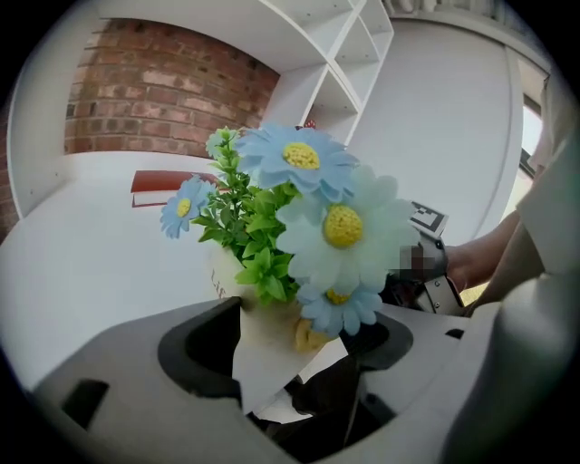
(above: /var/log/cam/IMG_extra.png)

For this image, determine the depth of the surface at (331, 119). 52.6 centimetres
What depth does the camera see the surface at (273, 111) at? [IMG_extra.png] 40.4 centimetres
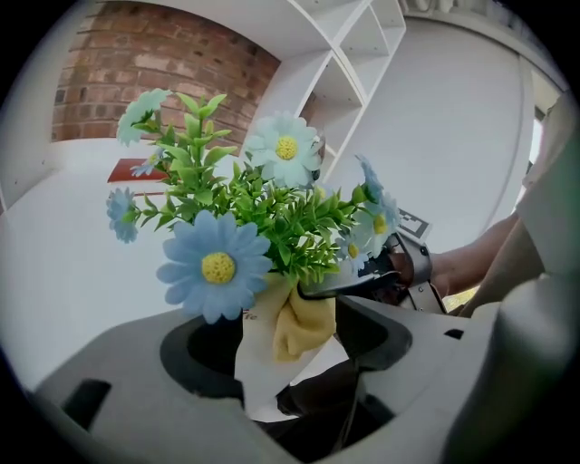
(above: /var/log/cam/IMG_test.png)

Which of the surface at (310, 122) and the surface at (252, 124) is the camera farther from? the surface at (310, 122)
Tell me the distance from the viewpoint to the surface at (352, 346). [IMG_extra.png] 6.6 centimetres
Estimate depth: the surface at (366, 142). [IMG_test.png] 67.5 centimetres
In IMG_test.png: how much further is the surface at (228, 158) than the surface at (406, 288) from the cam 35.4 centimetres
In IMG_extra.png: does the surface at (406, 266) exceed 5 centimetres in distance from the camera yes
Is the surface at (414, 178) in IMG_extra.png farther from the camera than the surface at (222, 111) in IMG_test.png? yes
